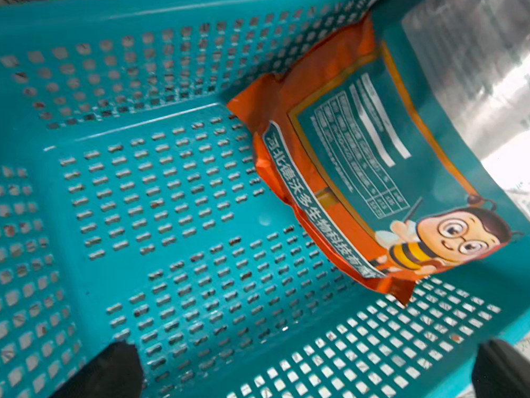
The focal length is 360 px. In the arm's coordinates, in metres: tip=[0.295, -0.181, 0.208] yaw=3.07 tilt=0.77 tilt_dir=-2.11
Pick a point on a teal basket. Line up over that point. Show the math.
Teal basket: pixel (65, 213)
Going straight down, the gripper lands at: (199, 277)
Error right in the image ≈ -0.090 m
Error up in the image ≈ 0.044 m
Image right, in the arm's axes = (cos(yaw), sin(yaw)) = (cos(3.07), sin(3.07)) = (-0.997, 0.072)
Image up, in the arm's axes = (-sin(yaw), cos(yaw)) = (-0.072, -0.997)
Move = error right × image right + error up × image up = -0.090 × (-0.997, 0.072) + 0.044 × (-0.072, -0.997) = (0.087, -0.050) m
New position = tip + move = (0.295, -0.181) + (0.087, -0.050) = (0.382, -0.231) m
Length of the move = √(0.087² + (-0.050)²) = 0.100 m
Lined up before moving (within 0.02 m)? 0.100 ≥ 0.02, so no
